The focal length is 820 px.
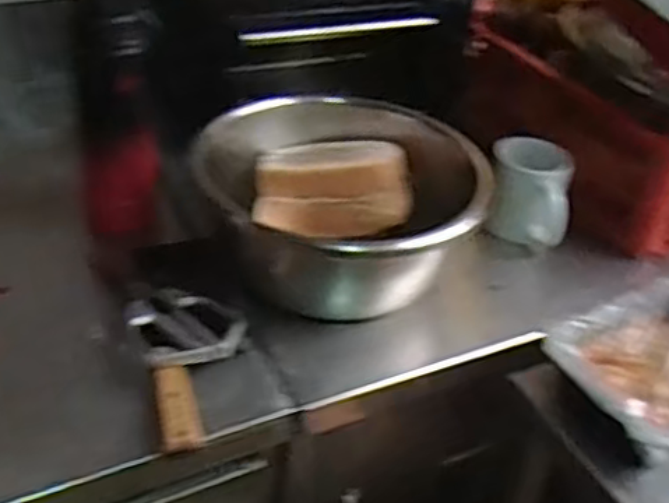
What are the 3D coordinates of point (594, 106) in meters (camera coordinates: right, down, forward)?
(0.282, -0.157, 0.878)

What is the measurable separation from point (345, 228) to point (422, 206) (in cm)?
11.0

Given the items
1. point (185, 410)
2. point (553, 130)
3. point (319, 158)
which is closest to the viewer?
point (185, 410)

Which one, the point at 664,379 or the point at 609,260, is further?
the point at 609,260

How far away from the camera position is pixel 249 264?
756mm

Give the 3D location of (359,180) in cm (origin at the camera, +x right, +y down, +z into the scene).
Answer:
(2.5, -7.1, 81.4)

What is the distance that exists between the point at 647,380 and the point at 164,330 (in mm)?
424

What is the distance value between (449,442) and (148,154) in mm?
444

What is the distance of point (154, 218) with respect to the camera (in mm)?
853

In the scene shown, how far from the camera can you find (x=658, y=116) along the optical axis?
81.5cm

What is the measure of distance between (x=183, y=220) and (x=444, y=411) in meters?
0.352

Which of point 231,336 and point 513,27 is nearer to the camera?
point 231,336

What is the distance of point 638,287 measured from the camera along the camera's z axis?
31.52 inches

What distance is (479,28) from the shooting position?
103.7cm

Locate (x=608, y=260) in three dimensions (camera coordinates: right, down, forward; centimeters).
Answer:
(30.8, 1.0, 91.9)

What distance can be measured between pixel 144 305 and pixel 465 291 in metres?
0.362

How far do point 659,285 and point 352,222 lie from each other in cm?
30.6

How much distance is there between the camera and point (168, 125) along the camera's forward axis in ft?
3.099

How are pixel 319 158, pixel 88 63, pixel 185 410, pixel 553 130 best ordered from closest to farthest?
pixel 185 410
pixel 88 63
pixel 319 158
pixel 553 130

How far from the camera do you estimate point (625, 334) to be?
2.538 feet

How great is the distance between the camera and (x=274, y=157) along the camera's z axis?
2.820 feet

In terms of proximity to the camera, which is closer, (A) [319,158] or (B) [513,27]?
(A) [319,158]

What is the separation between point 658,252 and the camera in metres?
0.899
